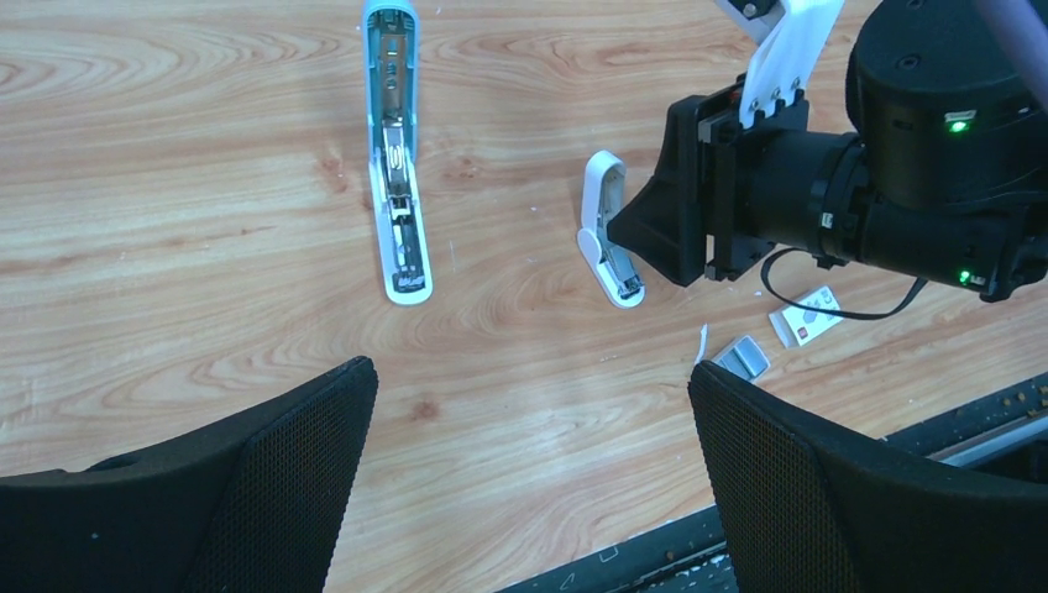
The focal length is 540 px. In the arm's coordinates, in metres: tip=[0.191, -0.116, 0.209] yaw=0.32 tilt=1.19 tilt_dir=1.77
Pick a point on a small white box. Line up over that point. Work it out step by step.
Small white box: at (798, 324)
Where the gripper would land: (444, 423)
Gap right in the picture ≈ 0.265 m
Gap up in the picture ≈ 0.083 m
Picture right, in the arm's axes = (cos(yaw), sin(yaw)) = (cos(0.32), sin(0.32)) = (0.949, 0.315)
Picture up, in the arm's axes = (-sin(yaw), cos(yaw)) = (-0.315, 0.949)
Move = gap right · picture right + gap up · picture up = 0.265 · (0.949, 0.315) + 0.083 · (-0.315, 0.949) = (0.225, 0.162) m
Goal = tip + move = (0.191, -0.116) + (0.225, 0.162) = (0.416, 0.046) m
Distance to move = √(0.225² + 0.162²) = 0.277 m
Lined up already (within 0.02 m)? 0.277 ≥ 0.02, so no
